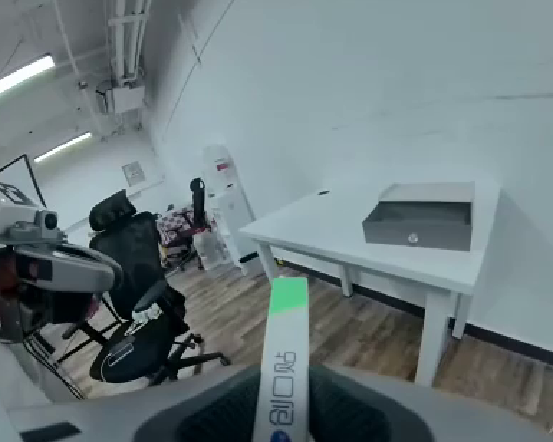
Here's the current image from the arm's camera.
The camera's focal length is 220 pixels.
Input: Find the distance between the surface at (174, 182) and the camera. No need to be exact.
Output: Looks like 4.5 meters.
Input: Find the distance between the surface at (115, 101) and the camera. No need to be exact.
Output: Looks like 2.9 meters.
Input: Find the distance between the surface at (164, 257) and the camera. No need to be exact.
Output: Looks like 3.1 meters.
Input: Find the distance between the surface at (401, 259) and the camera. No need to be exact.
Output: Looks like 0.4 meters.
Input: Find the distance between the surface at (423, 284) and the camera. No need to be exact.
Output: Looks like 0.3 meters.
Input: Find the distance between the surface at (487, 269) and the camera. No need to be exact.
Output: Looks like 0.6 meters.
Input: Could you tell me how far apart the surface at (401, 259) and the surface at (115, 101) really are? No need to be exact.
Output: I get 4.2 meters.
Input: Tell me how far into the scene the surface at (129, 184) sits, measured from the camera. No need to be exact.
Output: Close to 4.6 meters.
